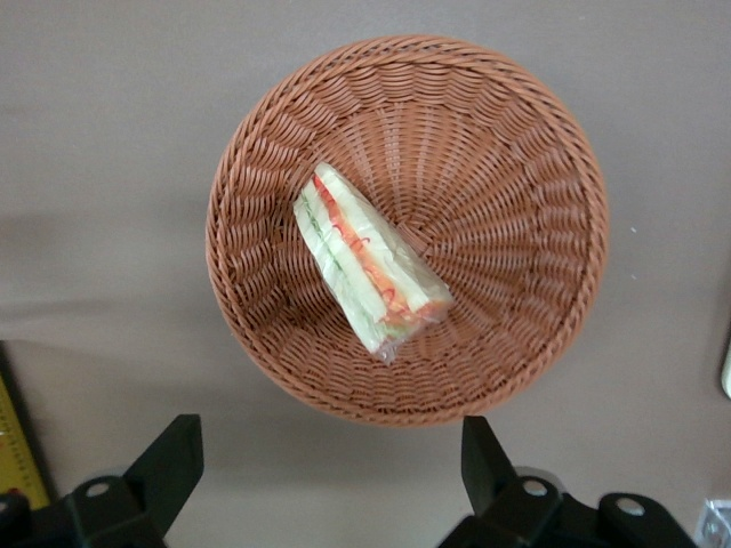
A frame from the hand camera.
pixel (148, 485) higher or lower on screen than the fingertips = lower
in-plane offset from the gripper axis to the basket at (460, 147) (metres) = right: 0.08, up: 0.12
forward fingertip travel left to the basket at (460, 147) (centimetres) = 20
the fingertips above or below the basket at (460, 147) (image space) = below
